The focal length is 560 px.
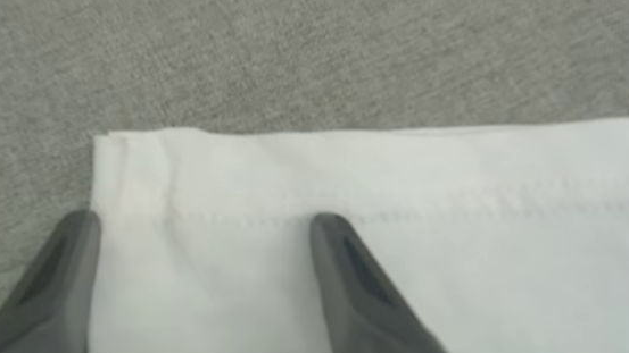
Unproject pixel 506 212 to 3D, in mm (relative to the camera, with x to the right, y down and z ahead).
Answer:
(37, 7, 117)

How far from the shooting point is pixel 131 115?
11.5 centimetres

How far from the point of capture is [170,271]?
107 millimetres

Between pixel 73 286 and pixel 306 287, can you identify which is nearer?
pixel 73 286

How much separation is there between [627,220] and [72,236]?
10.6 cm

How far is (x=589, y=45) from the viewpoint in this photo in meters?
0.131

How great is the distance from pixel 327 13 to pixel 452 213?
0.052 m

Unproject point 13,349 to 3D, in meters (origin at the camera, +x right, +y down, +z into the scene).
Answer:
(-0.039, 0.023, 0.067)

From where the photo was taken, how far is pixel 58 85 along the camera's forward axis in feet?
0.379

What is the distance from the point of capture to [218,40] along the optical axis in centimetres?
12.3

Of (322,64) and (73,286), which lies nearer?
(73,286)

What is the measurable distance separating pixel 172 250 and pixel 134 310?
0.014 metres

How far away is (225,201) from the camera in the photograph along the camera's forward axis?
112 mm

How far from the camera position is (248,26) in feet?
0.410

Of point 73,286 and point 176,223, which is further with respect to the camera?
point 176,223

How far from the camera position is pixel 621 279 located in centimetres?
11.5

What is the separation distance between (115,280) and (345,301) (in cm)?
4.7

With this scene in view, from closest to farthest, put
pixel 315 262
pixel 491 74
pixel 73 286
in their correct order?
pixel 73 286, pixel 315 262, pixel 491 74

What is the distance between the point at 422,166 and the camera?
4.68 inches

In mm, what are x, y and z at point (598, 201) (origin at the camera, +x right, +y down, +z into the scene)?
(56, 5, 120)

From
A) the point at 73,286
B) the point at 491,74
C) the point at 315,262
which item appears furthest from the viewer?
the point at 491,74
